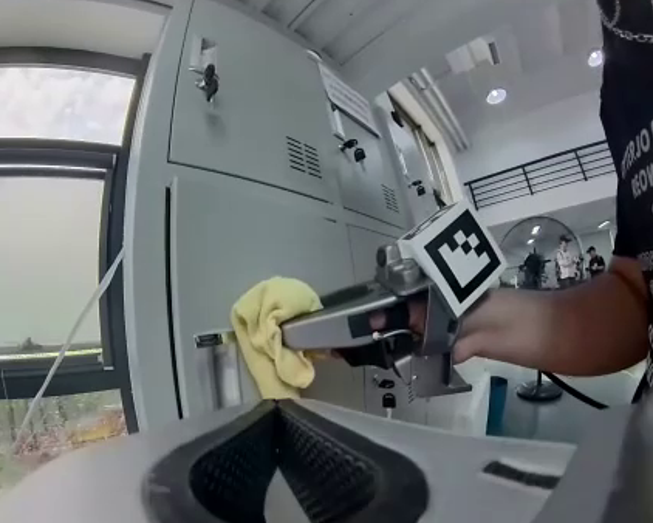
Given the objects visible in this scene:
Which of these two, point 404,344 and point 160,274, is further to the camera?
point 404,344

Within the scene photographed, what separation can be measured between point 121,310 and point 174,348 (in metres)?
0.689

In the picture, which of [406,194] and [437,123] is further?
[437,123]

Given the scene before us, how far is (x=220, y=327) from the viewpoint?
193 millimetres

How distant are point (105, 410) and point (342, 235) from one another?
1.054 m

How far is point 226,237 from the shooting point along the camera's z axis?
225 millimetres

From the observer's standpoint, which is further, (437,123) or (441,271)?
(437,123)

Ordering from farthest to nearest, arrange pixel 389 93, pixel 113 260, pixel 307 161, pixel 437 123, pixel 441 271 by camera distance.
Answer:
pixel 437 123
pixel 389 93
pixel 113 260
pixel 307 161
pixel 441 271

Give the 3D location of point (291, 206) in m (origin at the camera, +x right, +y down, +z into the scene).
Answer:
(-0.047, -0.077, 0.323)

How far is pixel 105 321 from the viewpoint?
547 mm

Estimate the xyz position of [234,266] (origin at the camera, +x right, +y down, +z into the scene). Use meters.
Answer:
(-0.092, 0.005, 0.223)

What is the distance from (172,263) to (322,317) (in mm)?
140

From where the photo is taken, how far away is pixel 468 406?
0.780 metres

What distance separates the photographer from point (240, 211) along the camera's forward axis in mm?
251

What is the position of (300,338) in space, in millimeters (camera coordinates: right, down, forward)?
(-20, 64, 188)

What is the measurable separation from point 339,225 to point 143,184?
0.294 m

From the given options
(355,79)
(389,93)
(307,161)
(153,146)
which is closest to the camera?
(153,146)

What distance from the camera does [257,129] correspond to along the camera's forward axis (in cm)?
31.0

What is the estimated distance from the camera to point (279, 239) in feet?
0.939

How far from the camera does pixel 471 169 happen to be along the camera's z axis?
233.10 inches

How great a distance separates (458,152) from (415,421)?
7.406 meters

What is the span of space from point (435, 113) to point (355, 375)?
636.5cm

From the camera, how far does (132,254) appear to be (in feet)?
0.529
